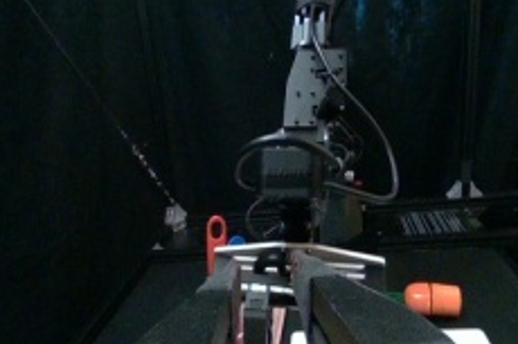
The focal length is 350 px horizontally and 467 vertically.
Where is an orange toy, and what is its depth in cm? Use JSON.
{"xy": [433, 297], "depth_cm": 51.8}
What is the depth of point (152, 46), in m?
0.87
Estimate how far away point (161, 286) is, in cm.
70.4
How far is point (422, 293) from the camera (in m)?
0.52
